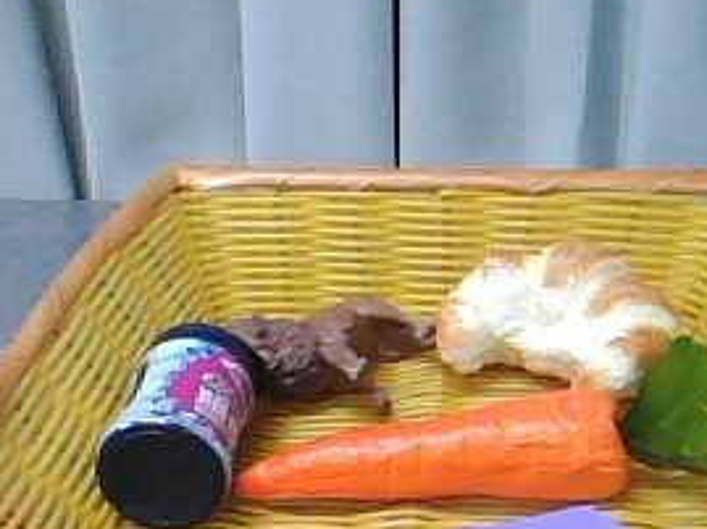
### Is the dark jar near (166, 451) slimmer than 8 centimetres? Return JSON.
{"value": true}

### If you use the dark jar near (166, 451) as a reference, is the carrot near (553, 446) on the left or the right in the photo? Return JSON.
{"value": "right"}

